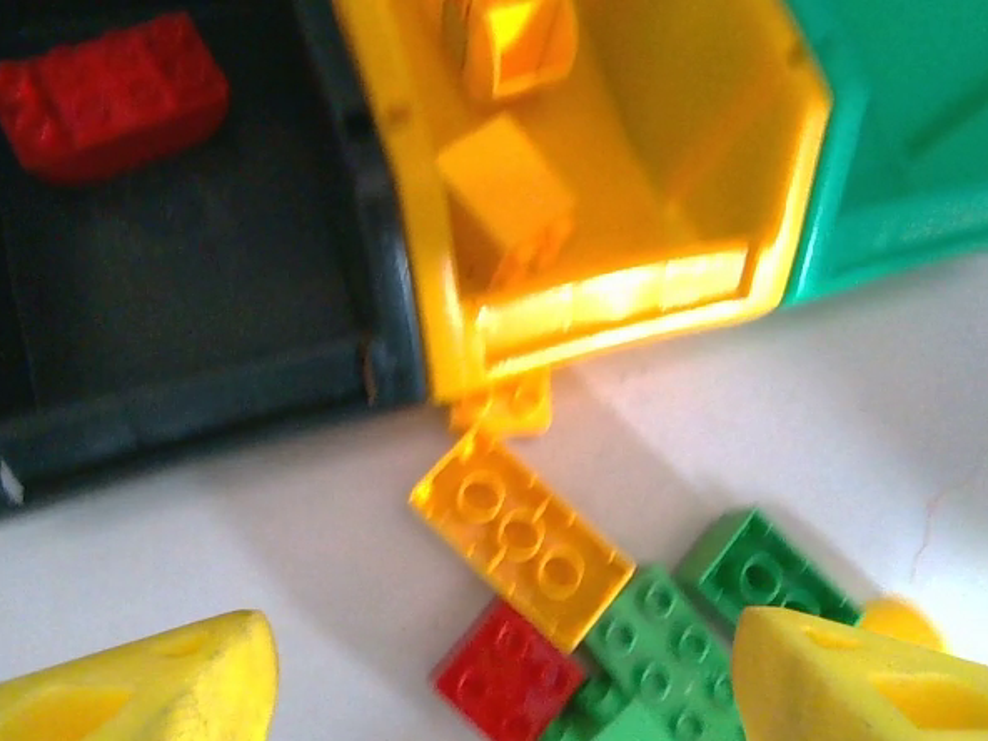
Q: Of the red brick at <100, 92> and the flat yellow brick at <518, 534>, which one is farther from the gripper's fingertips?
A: the red brick
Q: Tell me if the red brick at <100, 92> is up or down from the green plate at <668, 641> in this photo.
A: up
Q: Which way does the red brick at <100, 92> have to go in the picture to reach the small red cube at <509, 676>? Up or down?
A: down
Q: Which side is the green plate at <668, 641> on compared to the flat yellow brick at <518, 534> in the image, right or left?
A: right
